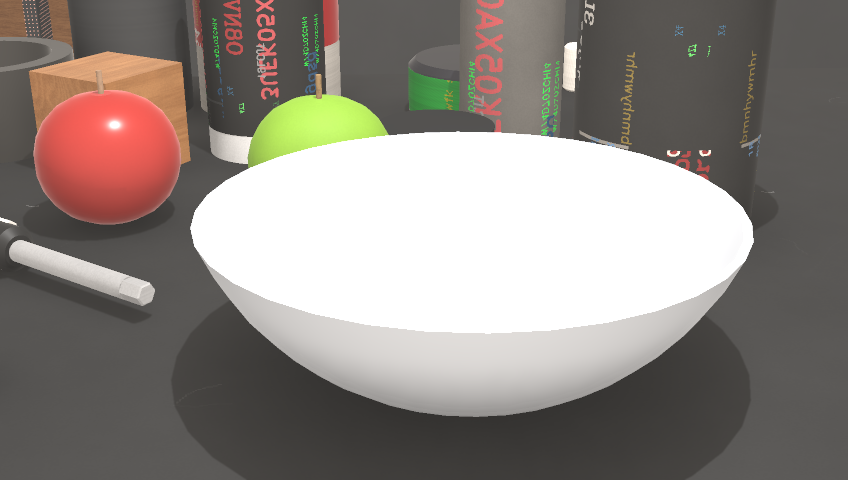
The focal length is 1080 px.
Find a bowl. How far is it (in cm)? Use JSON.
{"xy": [471, 264], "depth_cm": 41.8}
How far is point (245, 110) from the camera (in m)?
0.556
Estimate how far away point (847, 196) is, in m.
0.518
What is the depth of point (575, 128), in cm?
47.3
